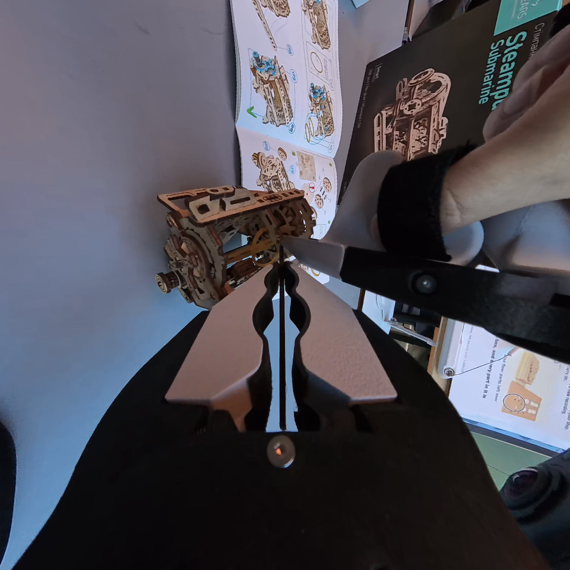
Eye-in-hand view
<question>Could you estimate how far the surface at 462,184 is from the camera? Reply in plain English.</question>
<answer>Measured from the camera, the surface at 462,184 is 7.2 centimetres away.</answer>
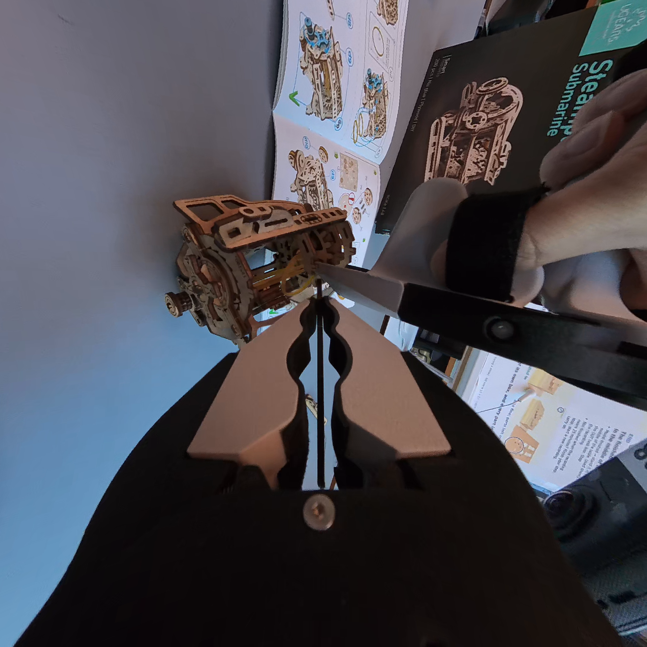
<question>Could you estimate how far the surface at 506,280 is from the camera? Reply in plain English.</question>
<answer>Measured from the camera, the surface at 506,280 is 9.0 centimetres away.</answer>
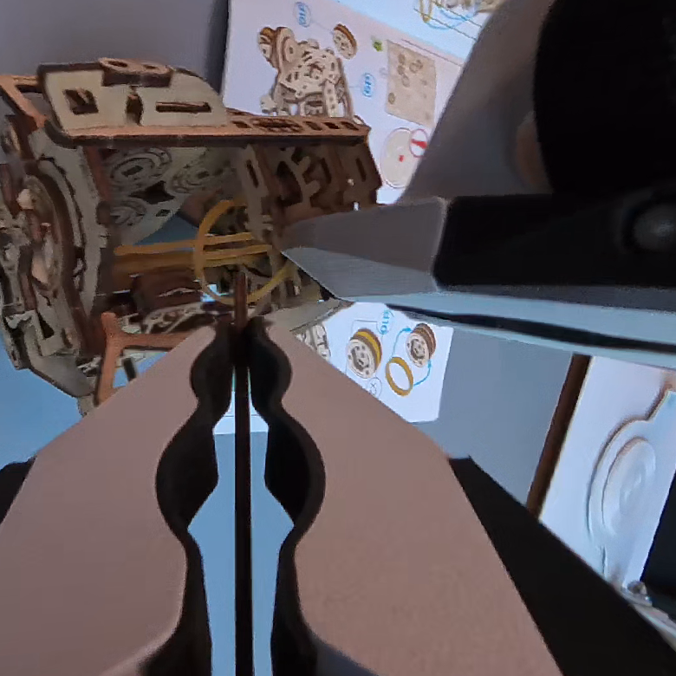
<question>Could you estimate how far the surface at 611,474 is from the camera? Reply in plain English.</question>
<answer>Measured from the camera, the surface at 611,474 is 44.7 centimetres away.</answer>
